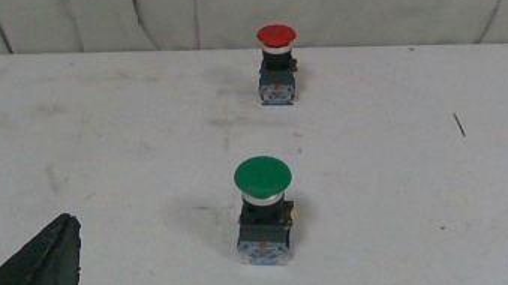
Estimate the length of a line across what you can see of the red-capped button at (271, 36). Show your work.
Real size ≈ 3.6 cm
Edges: (258, 36), (295, 36)
Size in the image = 295 − 258 = 37 px
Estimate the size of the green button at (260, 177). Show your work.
Real size ≈ 3.6 cm
Edges: (237, 185), (288, 168)
Size in the image = √((288 − 237)² + (185 − 168)²) = 54 px
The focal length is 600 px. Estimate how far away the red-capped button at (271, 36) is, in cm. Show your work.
Depth = focal length × real size / size in the image = 600 × 3.6 / 37 = 58.4 cm
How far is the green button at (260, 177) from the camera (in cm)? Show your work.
Depth = focal length × real size / size in the image = 600 × 3.6 / 54 = 40.0 cm
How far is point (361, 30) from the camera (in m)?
0.688
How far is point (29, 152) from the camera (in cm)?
55.2
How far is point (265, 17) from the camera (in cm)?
67.7
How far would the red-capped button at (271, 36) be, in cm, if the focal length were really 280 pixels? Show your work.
Depth = focal length × real size / size in the image = 280 × 3.6 / 37 = 27.2 cm
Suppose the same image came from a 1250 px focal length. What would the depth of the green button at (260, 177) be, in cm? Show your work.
Depth = focal length × real size / size in the image = 1250 × 3.6 / 54 = 83.3 cm
